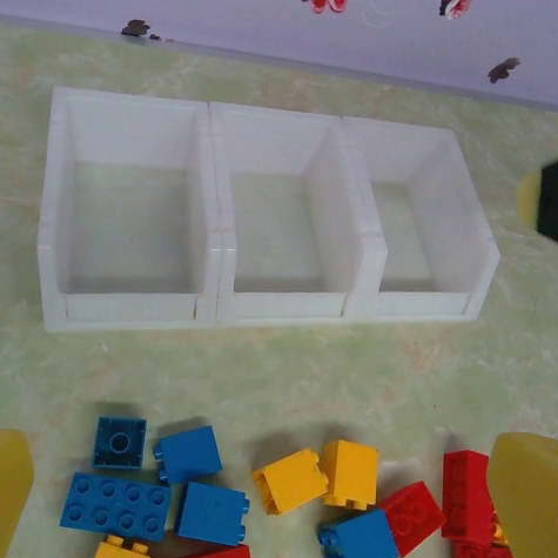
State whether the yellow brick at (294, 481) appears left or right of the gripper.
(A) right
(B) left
(A)
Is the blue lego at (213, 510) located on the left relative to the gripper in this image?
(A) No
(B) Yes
(B)
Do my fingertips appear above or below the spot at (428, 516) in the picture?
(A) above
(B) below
(A)
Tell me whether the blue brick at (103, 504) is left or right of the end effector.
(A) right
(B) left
(B)
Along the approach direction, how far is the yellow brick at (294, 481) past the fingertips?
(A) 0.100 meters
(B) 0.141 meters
(B)
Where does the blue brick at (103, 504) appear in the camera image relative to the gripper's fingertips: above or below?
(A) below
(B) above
(A)
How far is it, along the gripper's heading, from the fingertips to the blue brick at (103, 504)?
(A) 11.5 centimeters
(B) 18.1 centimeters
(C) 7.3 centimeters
(A)
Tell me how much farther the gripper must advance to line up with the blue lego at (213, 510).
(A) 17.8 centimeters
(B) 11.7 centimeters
(B)
